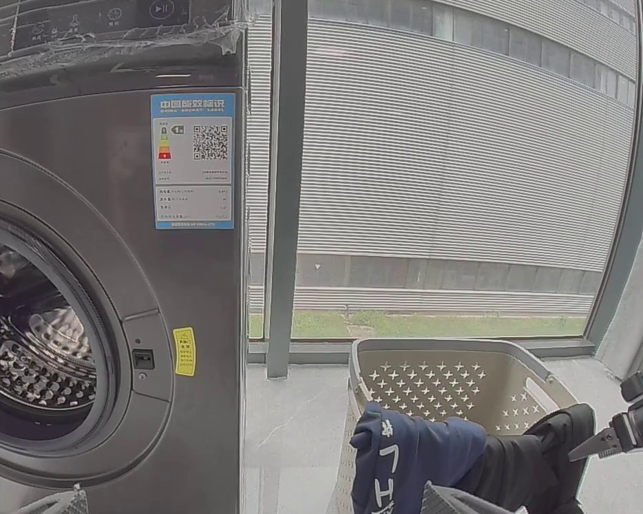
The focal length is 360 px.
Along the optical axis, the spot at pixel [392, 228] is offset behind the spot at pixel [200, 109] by 93.0 cm.
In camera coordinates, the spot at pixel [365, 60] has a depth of 102.6 cm.
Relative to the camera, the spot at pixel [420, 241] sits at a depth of 122.7 cm.
